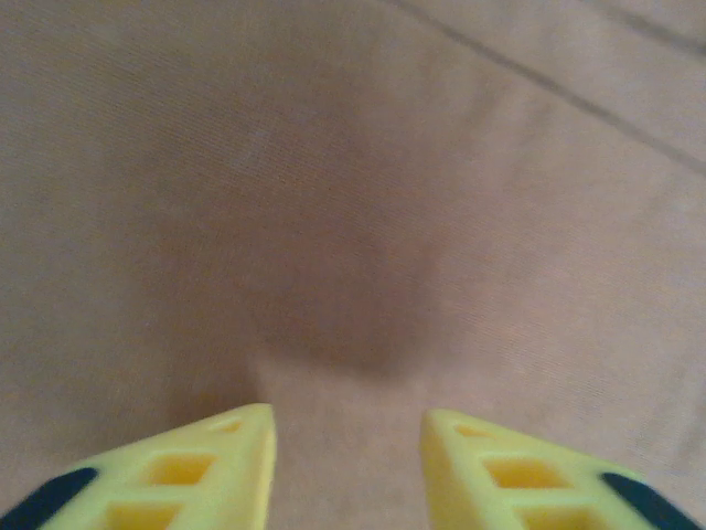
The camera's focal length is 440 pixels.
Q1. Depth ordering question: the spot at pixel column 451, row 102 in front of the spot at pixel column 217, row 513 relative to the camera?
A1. No

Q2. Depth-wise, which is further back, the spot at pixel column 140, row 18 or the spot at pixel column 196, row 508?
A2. Depth comparison of the spot at pixel column 140, row 18 and the spot at pixel column 196, row 508: the farther is the spot at pixel column 140, row 18.

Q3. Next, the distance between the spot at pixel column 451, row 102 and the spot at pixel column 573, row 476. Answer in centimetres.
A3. The estimated distance from the spot at pixel column 573, row 476 to the spot at pixel column 451, row 102 is 7.9 centimeters.

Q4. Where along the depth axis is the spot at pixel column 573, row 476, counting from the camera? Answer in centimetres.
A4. The depth of the spot at pixel column 573, row 476 is 6.3 centimeters.

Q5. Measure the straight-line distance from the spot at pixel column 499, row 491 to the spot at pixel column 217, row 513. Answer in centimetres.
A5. The segment joining the spot at pixel column 499, row 491 and the spot at pixel column 217, row 513 has a length of 3.8 centimeters.

